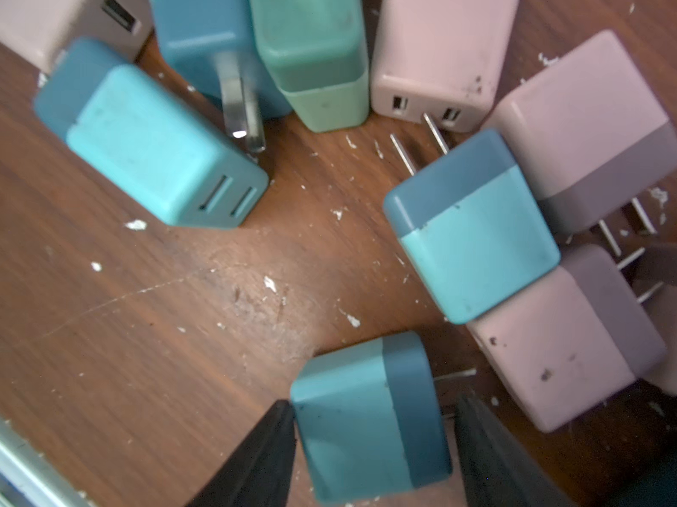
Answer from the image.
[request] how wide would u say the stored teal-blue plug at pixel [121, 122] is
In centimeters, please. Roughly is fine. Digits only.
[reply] 3
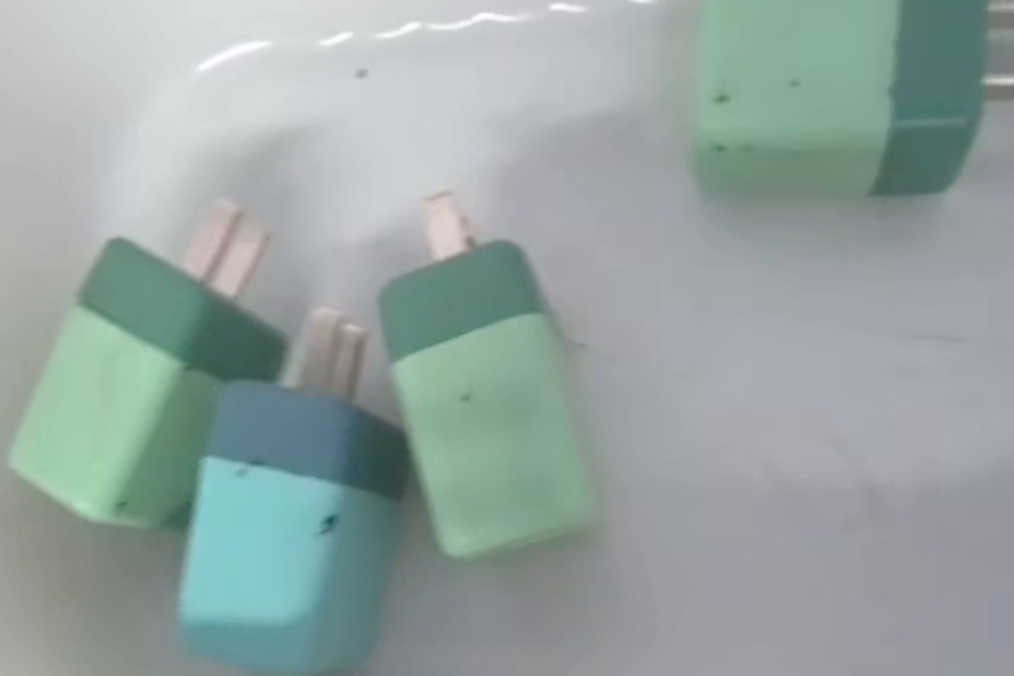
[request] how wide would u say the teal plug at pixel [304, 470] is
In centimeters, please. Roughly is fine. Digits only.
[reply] 4
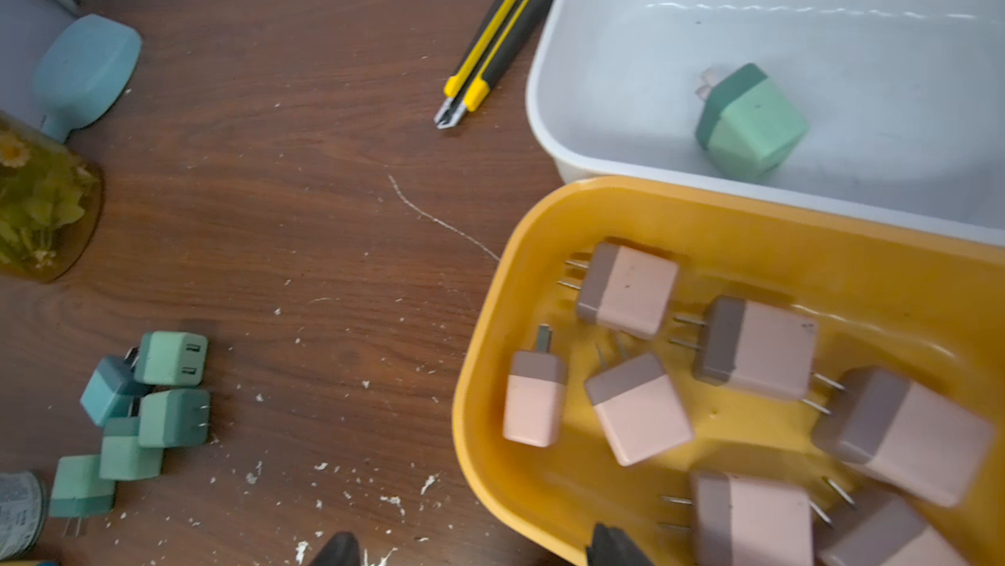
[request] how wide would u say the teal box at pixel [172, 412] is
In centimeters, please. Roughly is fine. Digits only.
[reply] 6
